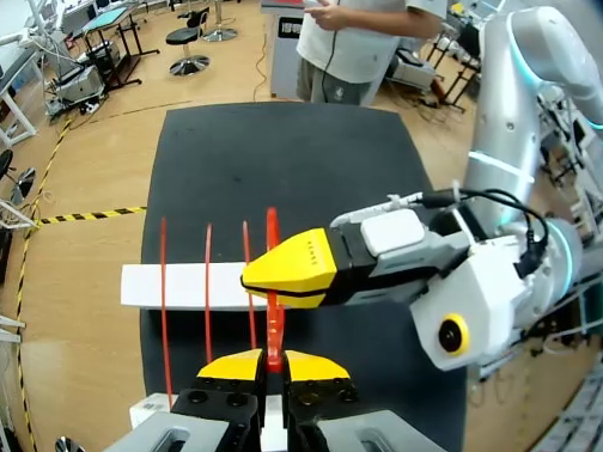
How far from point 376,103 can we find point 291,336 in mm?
2073

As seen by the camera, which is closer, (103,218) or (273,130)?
(273,130)

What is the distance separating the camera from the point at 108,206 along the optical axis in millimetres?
1214

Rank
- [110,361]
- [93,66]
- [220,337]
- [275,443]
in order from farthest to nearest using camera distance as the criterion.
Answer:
[93,66]
[110,361]
[220,337]
[275,443]

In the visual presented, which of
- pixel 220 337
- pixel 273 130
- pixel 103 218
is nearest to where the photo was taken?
pixel 220 337

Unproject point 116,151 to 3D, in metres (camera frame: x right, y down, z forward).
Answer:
(-1.267, -0.554, 1.371)

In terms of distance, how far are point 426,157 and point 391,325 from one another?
1.73 m

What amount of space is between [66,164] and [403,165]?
217.1 centimetres

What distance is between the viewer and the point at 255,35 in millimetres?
2169

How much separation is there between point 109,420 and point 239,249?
135.6 cm

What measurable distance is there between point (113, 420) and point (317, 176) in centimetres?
153.2

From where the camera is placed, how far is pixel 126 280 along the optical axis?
30.1 cm

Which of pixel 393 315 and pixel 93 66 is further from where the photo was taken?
pixel 93 66

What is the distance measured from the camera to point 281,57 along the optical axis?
1.37 m

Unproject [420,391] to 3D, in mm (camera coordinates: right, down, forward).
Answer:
(259, 336, 404)

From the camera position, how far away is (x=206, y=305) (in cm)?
31.1

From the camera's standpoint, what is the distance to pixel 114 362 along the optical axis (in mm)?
891

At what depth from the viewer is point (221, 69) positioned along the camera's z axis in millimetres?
1825

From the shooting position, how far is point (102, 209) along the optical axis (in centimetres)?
119.9

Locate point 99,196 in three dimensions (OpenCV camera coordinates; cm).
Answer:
(-126.2, -21.3, 122.7)

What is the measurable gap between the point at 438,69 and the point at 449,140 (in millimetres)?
1469

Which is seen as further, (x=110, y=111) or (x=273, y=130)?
(x=110, y=111)

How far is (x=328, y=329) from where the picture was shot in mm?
431
